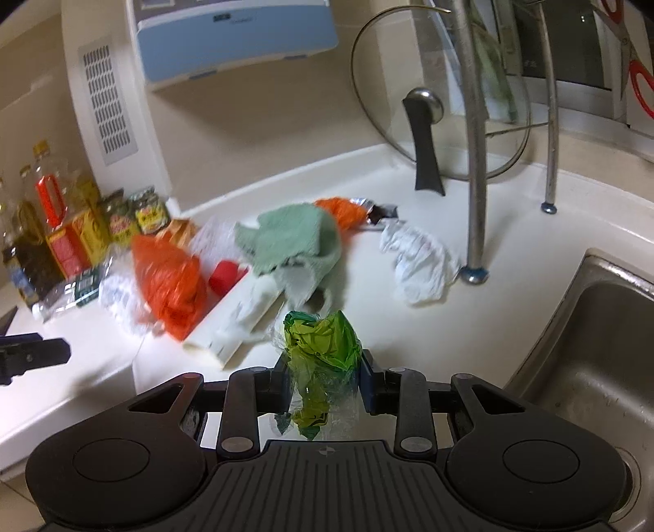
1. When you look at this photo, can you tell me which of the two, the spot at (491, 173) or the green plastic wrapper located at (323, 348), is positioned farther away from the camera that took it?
spot at (491, 173)
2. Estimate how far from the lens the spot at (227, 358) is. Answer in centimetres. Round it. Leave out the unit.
23
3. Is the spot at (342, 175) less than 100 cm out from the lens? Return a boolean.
True
